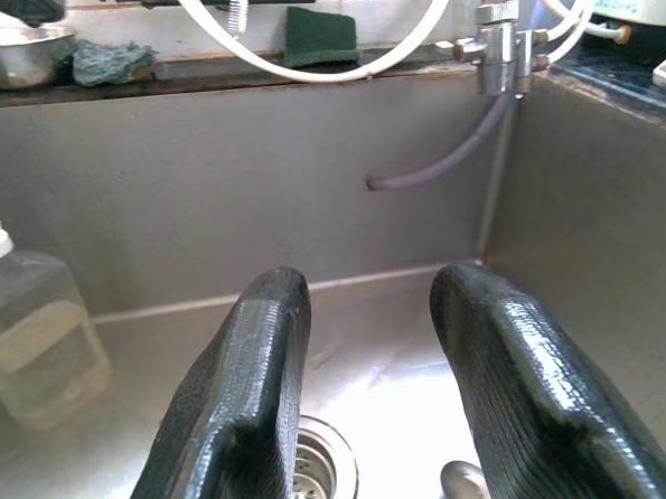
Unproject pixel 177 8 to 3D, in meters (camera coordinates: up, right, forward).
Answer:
(0.191, -0.123, 0.350)

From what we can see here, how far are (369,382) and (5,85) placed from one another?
364mm

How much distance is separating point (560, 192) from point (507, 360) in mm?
338

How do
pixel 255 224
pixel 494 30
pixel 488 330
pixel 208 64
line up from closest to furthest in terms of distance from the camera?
pixel 488 330 < pixel 494 30 < pixel 208 64 < pixel 255 224

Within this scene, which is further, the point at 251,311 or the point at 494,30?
the point at 494,30

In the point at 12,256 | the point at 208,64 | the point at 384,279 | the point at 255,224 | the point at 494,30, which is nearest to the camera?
the point at 494,30

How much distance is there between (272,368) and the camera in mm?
62

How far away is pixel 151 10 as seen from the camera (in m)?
0.350

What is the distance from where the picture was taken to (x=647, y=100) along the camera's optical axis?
278mm

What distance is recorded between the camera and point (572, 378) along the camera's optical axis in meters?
0.058

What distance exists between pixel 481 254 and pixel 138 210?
0.351m

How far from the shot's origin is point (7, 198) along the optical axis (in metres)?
0.357

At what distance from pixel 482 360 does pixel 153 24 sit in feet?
1.260

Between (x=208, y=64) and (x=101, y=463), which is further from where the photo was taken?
(x=208, y=64)

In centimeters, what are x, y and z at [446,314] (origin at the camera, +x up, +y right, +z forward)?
(-1.4, 2.3, 9.2)

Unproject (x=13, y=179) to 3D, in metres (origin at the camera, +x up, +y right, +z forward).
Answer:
(0.055, -0.252, 0.351)

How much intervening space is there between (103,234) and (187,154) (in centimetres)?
10.6

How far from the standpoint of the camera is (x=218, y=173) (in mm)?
382

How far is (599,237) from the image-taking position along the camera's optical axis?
12.65 inches

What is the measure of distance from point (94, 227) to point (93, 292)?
0.071m

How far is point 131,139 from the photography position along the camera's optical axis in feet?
1.159

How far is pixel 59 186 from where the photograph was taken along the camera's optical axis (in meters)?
0.360
